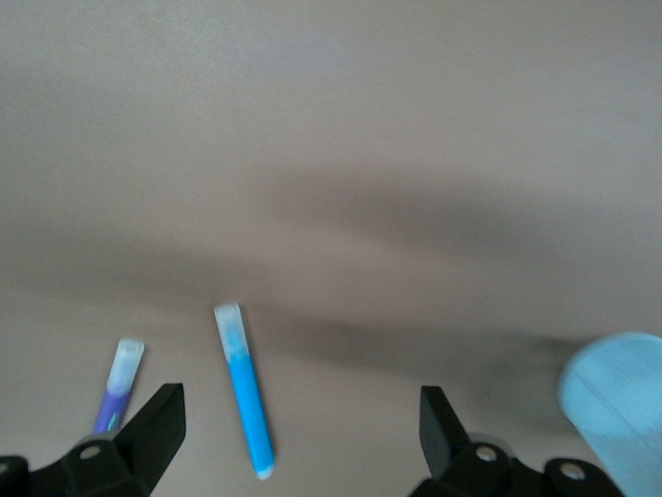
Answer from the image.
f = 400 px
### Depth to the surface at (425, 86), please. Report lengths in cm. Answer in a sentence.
The distance from the camera to the surface at (425, 86) is 21.1 cm.

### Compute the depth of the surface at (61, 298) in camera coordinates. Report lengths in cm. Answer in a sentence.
The surface at (61, 298) lies at roughly 25.6 cm from the camera.

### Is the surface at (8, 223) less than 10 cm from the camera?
Nope.

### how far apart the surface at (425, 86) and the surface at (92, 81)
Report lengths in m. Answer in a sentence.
A straight line from the surface at (425, 86) to the surface at (92, 81) would be 0.179 m long.

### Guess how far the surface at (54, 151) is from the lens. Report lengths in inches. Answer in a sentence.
The depth of the surface at (54, 151) is 8.9 in.

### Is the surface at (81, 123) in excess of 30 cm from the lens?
Nope.

